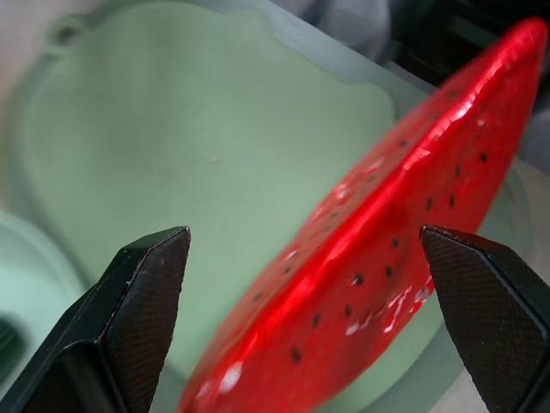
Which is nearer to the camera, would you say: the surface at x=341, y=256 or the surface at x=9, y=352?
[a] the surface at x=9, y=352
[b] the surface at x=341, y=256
[b] the surface at x=341, y=256
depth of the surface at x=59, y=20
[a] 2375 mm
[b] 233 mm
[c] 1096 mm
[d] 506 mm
[b] 233 mm
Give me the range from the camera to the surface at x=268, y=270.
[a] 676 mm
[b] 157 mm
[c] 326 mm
[b] 157 mm
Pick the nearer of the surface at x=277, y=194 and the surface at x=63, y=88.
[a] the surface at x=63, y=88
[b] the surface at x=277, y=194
[b] the surface at x=277, y=194
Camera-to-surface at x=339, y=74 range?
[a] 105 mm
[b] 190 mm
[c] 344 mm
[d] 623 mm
[b] 190 mm
